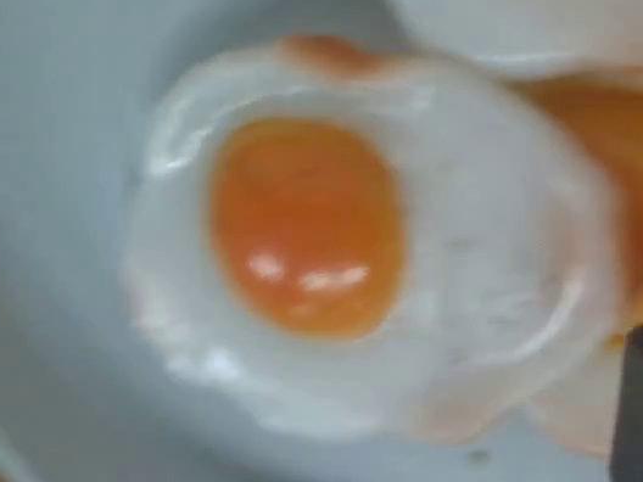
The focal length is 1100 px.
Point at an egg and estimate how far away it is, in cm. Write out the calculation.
Pixel: (372, 273)
Opposite edges: (134, 204), (622, 293)
Size in the image = sqrt((622 - 134)^2 + (293 - 204)^2) = 496 px
Real size ≈ 8.1 cm
Distance = focal length * real size / size in the image = 1100 * 8.1 / 496 = 18.0 cm
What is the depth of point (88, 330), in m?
0.203
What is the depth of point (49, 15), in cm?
19.5
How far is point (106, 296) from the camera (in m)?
0.200
